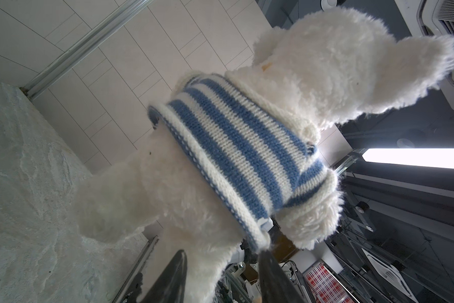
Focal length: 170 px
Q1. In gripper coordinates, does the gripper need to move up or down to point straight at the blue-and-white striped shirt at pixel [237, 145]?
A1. up

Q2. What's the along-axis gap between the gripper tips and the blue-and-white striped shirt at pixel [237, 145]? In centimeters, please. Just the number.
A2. 3

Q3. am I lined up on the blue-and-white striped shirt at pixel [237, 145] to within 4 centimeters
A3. No.

